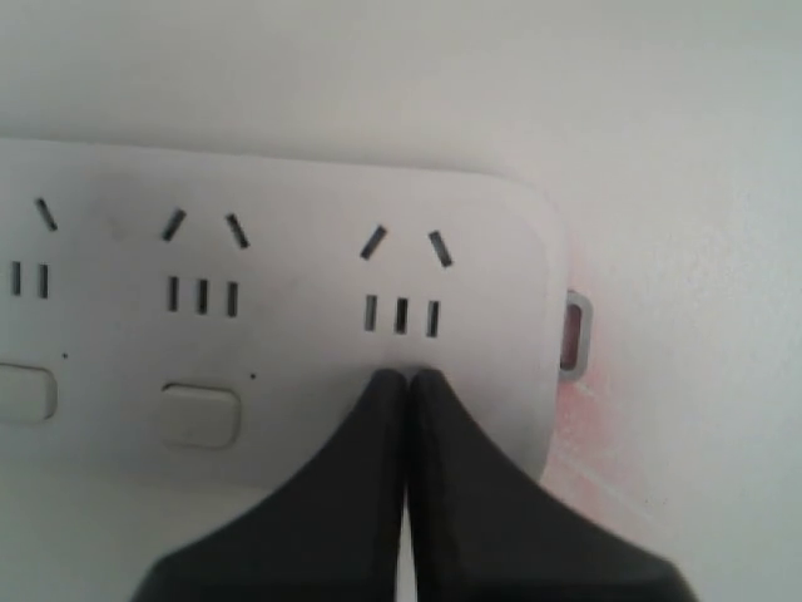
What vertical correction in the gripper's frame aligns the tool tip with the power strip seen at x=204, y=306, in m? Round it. Go 0.02 m up.
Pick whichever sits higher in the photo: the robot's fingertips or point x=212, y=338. Point x=212, y=338 is higher in the photo.
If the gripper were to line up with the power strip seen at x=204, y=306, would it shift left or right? Hmm, left.
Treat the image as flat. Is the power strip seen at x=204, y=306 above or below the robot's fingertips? The power strip seen at x=204, y=306 appears above the robot's fingertips in the image.
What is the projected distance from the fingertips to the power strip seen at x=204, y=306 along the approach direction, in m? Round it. I'd say 0.02 m.
